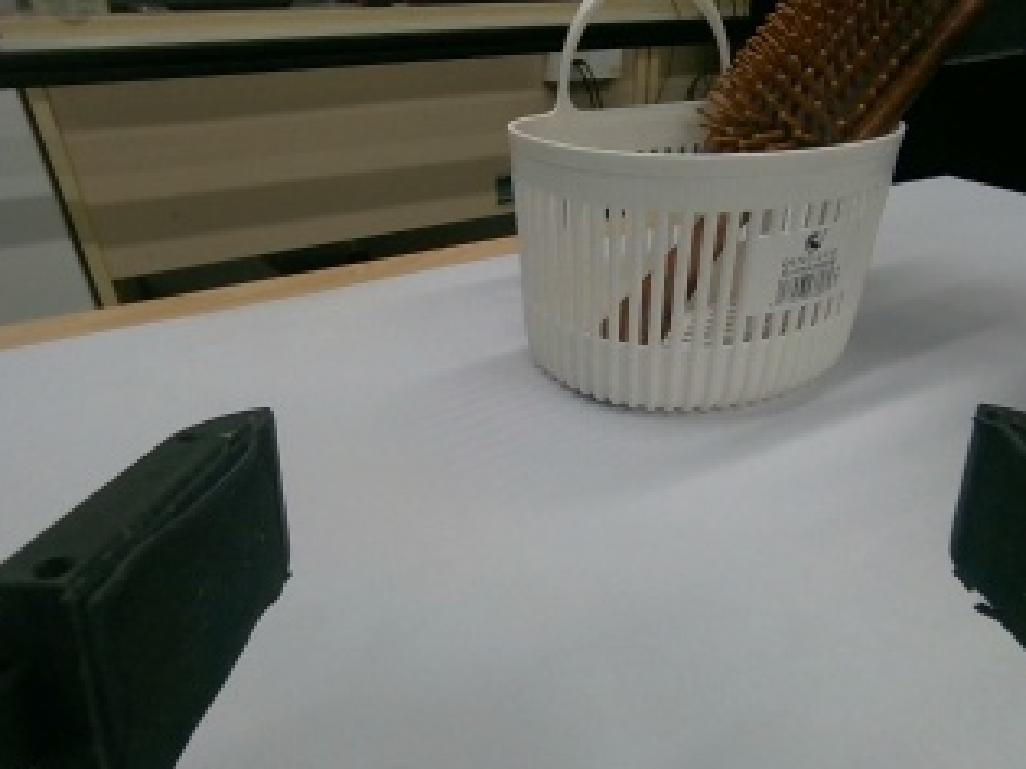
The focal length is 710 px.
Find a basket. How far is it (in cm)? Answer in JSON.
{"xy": [640, 206], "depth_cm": 24.1}
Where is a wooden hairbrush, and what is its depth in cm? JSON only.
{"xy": [832, 73], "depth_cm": 28.6}
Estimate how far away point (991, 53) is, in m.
0.316
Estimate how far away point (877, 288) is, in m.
0.394
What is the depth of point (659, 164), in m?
0.232
